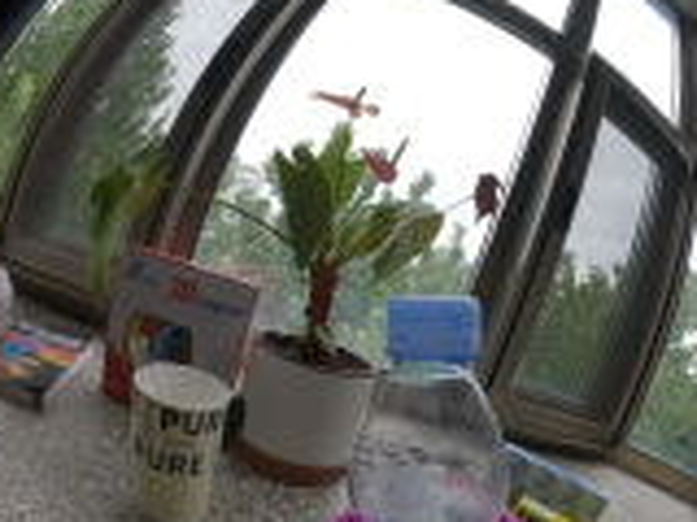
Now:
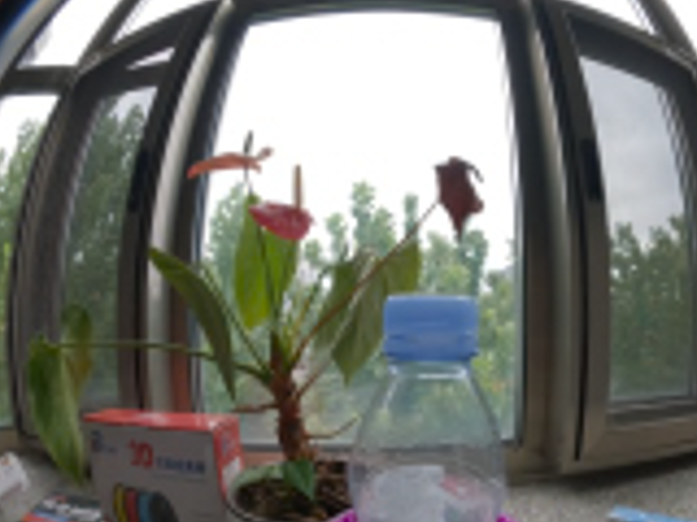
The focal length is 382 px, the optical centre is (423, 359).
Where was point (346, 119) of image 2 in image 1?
[402, 89]
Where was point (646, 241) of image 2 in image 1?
[583, 275]
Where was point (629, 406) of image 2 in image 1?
[527, 391]
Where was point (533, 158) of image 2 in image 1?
[527, 180]
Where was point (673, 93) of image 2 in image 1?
[663, 174]
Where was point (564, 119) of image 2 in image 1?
[565, 163]
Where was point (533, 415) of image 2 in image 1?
hidden
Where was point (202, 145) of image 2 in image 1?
[278, 53]
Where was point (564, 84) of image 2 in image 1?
[578, 134]
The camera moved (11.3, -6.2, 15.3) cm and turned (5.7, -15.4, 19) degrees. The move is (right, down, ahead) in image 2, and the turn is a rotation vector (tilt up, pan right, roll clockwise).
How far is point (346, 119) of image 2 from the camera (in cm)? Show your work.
Same point in image 1: (402, 89)
Lens distortion: too large to triangulate
Estimated depth ≈ 62.8 cm
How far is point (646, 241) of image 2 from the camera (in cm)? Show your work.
Same point in image 1: (583, 275)
Lens distortion: too large to triangulate
Estimated depth ≈ 69.9 cm
